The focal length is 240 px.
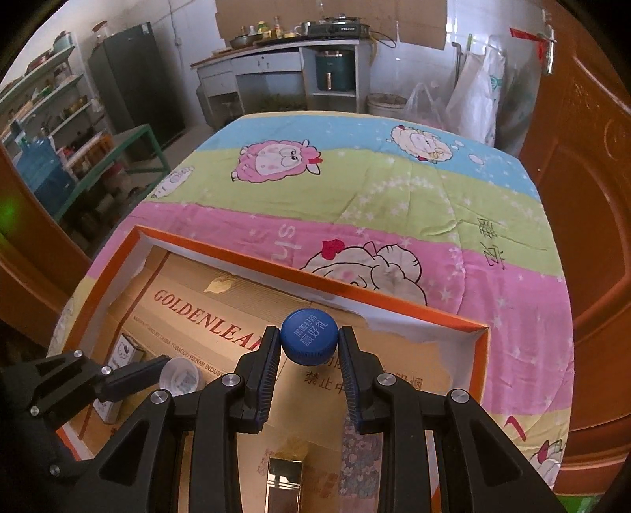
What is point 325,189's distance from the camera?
0.762 feet

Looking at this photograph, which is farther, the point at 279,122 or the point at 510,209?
the point at 279,122

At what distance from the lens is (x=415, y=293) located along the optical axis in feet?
0.53

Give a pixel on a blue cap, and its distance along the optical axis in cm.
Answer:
(310, 336), 11.5 cm

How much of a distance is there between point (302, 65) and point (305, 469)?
1.61 metres

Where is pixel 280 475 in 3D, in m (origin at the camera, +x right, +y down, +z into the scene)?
(-0.015, 0.103, 0.089)

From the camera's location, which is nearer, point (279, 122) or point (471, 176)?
point (471, 176)

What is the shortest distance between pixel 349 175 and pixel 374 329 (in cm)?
16.7

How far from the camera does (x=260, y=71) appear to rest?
112.9 cm

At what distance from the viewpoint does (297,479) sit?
8.7 cm

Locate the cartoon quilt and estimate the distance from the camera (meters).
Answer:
[394,197], 0.217 meters

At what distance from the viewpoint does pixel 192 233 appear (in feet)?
0.73

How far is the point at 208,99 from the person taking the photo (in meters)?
1.42

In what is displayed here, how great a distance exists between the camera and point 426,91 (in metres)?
0.75

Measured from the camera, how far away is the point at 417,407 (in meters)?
0.06

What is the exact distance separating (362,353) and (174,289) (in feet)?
0.53

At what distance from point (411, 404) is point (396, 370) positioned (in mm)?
72

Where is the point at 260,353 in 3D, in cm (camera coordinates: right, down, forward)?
(-2.1, 3.4, 9.5)

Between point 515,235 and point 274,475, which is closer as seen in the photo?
point 274,475
